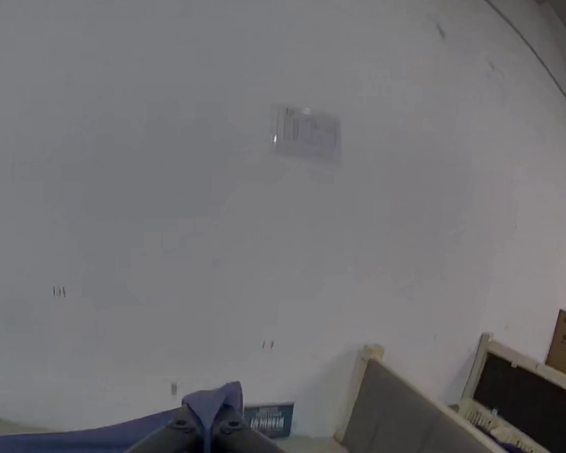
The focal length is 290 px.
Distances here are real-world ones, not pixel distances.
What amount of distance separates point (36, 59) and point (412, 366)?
163.1 cm

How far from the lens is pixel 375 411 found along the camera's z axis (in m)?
0.691

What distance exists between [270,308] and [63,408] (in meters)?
0.694

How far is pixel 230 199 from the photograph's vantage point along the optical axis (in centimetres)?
73.3

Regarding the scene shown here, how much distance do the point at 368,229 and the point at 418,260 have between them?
0.244 metres

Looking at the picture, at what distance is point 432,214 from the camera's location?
0.972 metres

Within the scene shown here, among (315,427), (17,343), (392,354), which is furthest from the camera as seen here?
(392,354)

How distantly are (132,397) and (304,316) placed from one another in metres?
0.553

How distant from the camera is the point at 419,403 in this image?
1.874 ft

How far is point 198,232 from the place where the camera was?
2.307 ft

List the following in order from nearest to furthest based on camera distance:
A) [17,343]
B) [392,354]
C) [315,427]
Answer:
[17,343]
[315,427]
[392,354]

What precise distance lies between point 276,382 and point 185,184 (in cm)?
62.0

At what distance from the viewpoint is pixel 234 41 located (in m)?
0.743

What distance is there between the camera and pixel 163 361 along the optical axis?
0.663 m

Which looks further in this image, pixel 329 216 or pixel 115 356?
pixel 329 216

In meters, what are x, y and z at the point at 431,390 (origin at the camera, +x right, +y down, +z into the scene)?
(0.687, 0.649, 1.025)

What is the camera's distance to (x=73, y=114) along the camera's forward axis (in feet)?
1.943

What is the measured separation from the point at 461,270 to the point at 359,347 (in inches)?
21.70

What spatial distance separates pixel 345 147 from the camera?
2.795ft

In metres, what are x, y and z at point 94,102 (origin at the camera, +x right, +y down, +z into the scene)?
(-0.465, -0.356, 0.612)

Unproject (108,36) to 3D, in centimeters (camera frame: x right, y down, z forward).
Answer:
(-44.5, -58.1, 62.3)

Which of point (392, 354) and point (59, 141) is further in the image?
point (392, 354)
